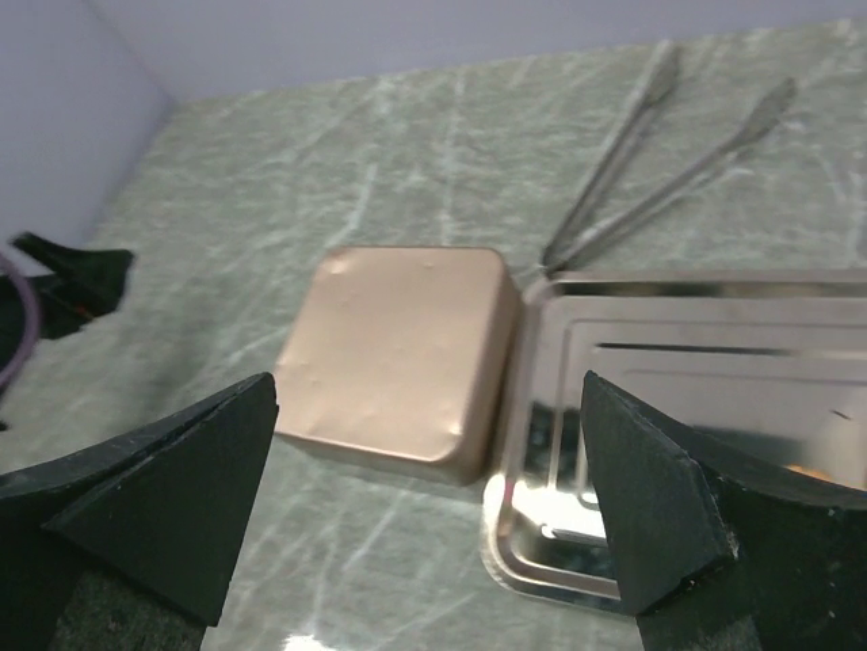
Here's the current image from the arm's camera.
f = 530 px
Estimate the straight-line distance from the gripper tips to the shiny metal tray at pixel x=753, y=358.
a: 69 cm
b: 33 cm
c: 141 cm
Answer:
b
